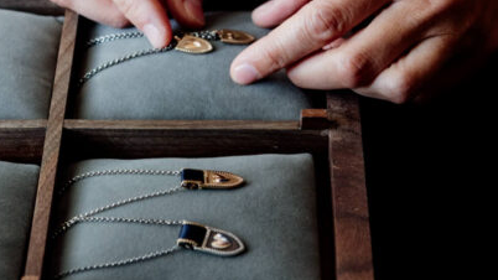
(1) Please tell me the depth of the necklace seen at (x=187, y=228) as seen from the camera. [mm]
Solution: 878 millimeters
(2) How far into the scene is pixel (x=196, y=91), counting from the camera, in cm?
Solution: 96.7 centimeters
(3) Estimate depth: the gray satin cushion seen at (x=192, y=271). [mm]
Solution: 865 millimeters
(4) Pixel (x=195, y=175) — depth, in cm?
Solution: 90.8 centimeters
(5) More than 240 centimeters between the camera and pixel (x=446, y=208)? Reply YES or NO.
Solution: NO
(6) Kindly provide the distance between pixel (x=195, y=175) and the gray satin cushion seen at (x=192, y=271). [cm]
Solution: 5.9 centimeters
